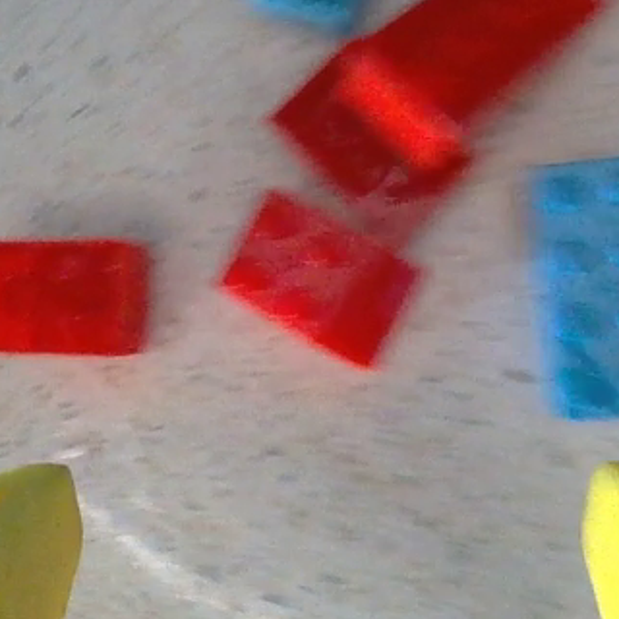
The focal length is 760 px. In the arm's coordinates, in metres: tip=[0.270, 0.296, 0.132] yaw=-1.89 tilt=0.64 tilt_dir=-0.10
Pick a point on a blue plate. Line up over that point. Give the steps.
Blue plate: at (606, 287)
Going straight down, the gripper lands at: (397, 416)
Error right in the picture ≈ 0.053 m
Error up in the picture ≈ 0.032 m
Picture right, in the arm's axes = (cos(yaw), sin(yaw)) = (cos(-1.89), sin(-1.89)) = (-0.314, -0.949)
Picture up, in the arm's axes = (-sin(yaw), cos(yaw)) = (0.949, -0.314)
Move = error right · picture right + error up · picture up = 0.053 · (-0.314, -0.949) + 0.032 · (0.949, -0.314) = (0.014, -0.060) m
Goal = tip + move = (0.270, 0.296) + (0.014, -0.060) = (0.284, 0.236) m
Length of the move = √(0.014² + (-0.060)²) = 0.062 m
Lined up before moving (within 0.02 m)? 0.062 ≥ 0.02, so no
